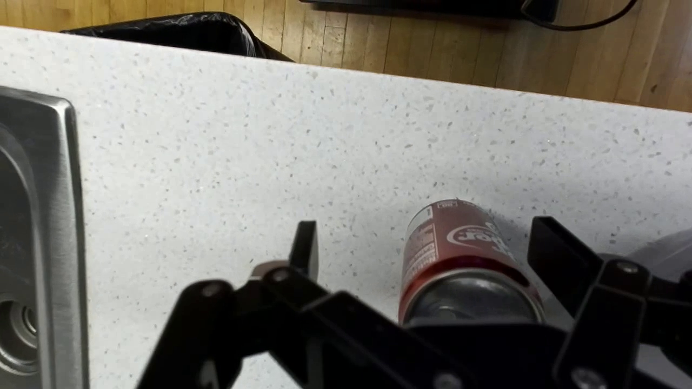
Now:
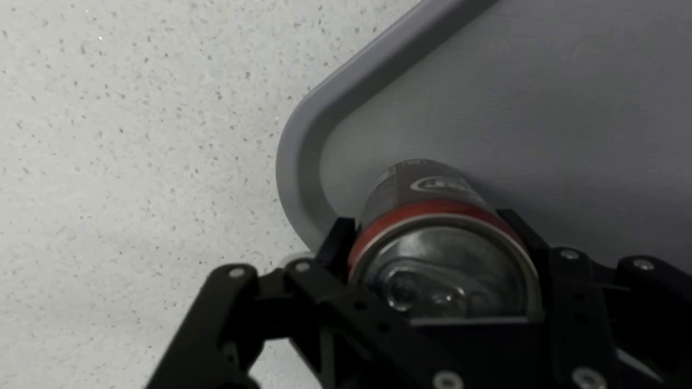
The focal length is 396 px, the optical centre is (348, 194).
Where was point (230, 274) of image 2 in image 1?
on the gripper
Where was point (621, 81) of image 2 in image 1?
out of view
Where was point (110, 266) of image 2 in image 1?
out of view
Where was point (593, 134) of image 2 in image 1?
out of view
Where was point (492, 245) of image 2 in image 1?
moved
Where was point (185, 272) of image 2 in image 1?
out of view
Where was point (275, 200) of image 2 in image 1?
out of view
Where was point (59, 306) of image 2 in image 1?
out of view
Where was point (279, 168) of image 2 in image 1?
out of view
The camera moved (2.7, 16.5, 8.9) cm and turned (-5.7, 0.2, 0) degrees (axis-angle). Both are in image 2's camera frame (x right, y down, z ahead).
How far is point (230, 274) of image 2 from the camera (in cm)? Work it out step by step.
Match in image 1: it moves with the camera, so can't triangulate
Depth by eye ≈ 11.3 cm
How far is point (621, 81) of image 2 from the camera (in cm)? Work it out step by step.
Match in image 1: out of view, so can't triangulate
Depth by eye ≈ 17.5 cm
